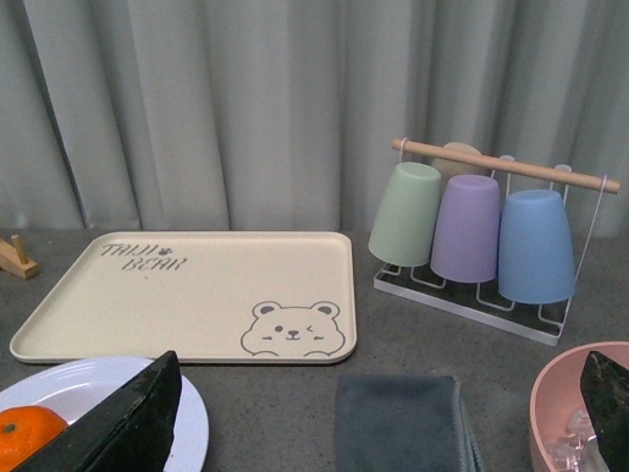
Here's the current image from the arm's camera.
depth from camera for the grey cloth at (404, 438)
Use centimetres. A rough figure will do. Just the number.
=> 42
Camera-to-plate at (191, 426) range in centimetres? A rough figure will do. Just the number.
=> 41
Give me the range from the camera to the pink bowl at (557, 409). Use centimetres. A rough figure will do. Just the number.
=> 39
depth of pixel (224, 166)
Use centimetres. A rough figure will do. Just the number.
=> 75
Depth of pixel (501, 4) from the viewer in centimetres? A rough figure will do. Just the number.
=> 63
